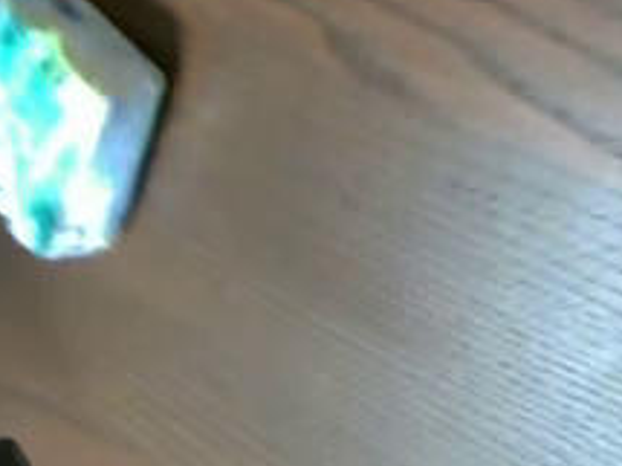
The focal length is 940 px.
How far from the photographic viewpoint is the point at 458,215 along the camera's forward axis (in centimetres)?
25.0

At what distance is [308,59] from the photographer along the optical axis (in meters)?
0.262

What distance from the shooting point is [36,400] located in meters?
0.413

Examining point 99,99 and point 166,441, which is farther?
point 166,441

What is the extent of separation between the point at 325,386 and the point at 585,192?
11.8 centimetres

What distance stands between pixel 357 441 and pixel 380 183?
9.1 cm

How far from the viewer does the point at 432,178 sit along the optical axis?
0.251m

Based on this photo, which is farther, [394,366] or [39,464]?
[39,464]

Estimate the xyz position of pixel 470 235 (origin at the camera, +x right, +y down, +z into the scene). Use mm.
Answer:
(43, 1, 250)

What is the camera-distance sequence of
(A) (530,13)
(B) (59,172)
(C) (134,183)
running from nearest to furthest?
(A) (530,13) < (B) (59,172) < (C) (134,183)

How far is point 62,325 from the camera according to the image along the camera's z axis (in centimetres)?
38.2

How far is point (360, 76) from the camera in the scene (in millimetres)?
253

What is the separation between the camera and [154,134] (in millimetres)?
312

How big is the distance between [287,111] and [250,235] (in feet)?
0.155

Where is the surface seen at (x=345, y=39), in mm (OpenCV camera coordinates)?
(10, -52, 252)

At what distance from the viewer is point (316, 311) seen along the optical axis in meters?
0.297

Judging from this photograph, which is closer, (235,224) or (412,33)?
(412,33)

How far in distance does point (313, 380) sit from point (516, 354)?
77 millimetres

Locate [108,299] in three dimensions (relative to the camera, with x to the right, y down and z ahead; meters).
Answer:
(-0.070, 0.023, 0.358)

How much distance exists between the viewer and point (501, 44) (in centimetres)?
22.3

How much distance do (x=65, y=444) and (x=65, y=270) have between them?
0.084 meters

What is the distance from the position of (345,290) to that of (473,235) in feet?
0.168

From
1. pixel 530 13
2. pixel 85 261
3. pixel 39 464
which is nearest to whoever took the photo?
pixel 530 13
